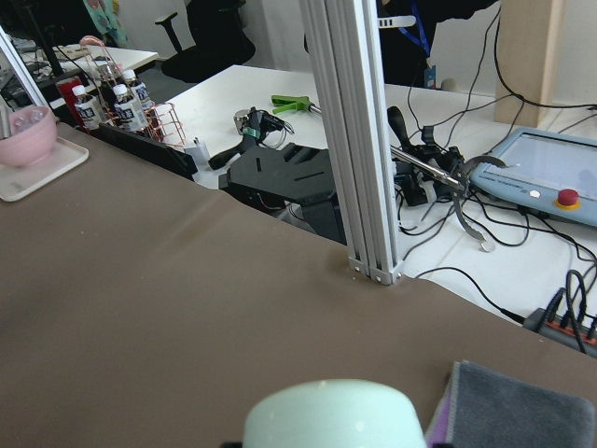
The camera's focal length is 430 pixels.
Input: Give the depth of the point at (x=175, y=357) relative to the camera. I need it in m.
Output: 0.537 m.
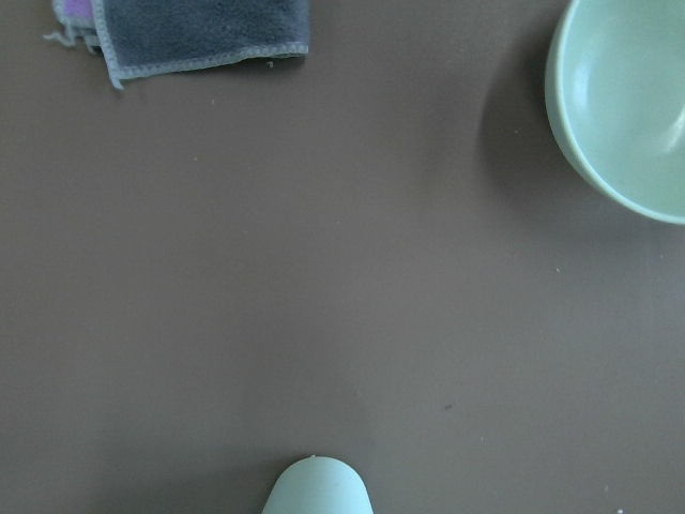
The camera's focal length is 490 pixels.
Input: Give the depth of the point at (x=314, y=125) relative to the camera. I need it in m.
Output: 0.271 m.
